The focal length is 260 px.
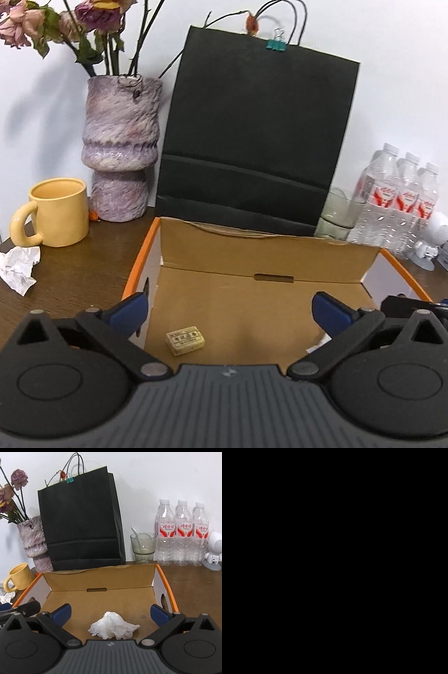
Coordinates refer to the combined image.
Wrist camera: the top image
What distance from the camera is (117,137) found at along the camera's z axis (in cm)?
33.7

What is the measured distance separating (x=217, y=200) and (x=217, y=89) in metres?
0.162

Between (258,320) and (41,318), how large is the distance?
238 millimetres

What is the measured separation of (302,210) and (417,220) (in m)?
0.299

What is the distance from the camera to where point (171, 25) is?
35.9 centimetres

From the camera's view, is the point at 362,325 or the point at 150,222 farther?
the point at 150,222

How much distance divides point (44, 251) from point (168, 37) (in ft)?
1.357

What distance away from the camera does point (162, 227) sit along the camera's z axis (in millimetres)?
304

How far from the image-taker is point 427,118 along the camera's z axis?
1.272 feet

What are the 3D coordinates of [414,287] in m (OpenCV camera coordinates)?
(0.245, 0.080, 0.259)

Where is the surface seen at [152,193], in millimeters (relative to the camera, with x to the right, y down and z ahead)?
(-136, -59, 480)

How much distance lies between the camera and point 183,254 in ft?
1.058

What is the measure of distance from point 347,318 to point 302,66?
0.332 metres

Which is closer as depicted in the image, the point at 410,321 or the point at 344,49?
the point at 410,321

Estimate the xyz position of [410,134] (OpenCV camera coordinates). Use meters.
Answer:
(0.386, -0.191, 0.411)

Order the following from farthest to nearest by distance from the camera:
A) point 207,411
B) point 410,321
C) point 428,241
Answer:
1. point 428,241
2. point 410,321
3. point 207,411

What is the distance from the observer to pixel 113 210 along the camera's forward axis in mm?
401

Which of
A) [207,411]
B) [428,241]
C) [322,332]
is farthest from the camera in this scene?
[428,241]

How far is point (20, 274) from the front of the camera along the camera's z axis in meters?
0.233

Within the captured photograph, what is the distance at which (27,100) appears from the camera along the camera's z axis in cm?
41.9

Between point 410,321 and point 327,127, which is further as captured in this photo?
point 327,127

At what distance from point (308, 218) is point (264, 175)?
9.5 cm

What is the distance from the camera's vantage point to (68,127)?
0.451m
